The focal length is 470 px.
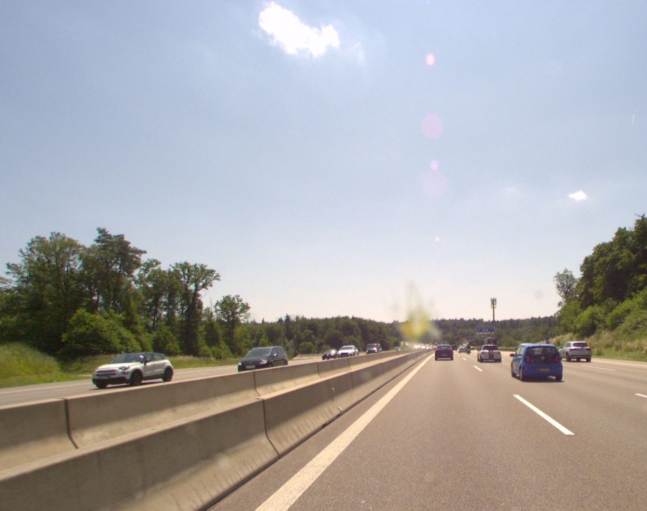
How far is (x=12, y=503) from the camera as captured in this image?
2.95 meters

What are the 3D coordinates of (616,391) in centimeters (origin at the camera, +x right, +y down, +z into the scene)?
(852, 380, 1187)

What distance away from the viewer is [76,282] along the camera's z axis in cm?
7886

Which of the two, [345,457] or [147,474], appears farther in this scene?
[345,457]

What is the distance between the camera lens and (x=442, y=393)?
1308 centimetres

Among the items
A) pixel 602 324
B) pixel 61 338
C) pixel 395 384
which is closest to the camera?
pixel 395 384

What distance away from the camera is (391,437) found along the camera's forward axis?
718 cm

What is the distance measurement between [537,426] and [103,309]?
257ft

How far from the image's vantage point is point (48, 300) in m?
84.5

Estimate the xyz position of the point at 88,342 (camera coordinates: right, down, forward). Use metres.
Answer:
(-29.60, 12.01, 70.85)

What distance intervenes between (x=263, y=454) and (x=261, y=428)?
1.23 feet

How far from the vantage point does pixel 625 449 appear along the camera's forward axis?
535 centimetres

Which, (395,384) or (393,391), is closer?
(393,391)

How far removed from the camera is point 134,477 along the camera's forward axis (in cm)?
388

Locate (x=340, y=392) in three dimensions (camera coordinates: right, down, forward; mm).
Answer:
(423, 3075, 10692)

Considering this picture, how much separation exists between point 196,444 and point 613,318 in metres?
61.7

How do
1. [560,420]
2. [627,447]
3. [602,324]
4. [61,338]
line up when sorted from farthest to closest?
[61,338] > [602,324] > [560,420] > [627,447]

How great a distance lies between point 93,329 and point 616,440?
241 ft

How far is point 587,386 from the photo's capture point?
45.0ft

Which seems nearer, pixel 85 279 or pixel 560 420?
pixel 560 420

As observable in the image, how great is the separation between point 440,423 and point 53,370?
142 feet

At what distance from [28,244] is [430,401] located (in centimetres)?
8717

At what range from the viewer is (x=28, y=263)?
262 ft
